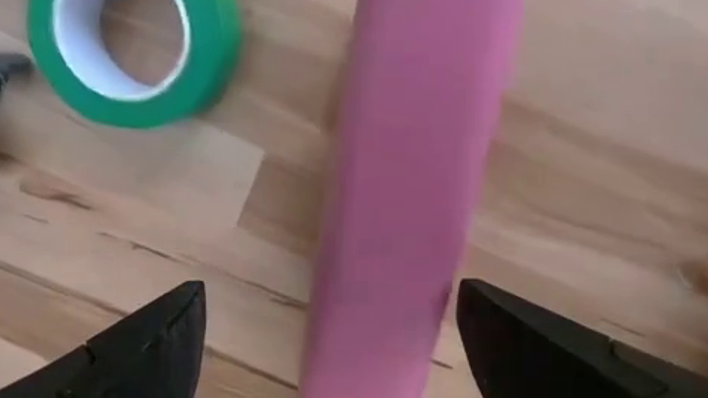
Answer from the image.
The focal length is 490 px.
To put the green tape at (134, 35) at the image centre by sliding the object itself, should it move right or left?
Right.

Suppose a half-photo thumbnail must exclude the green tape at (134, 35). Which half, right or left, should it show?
Right.

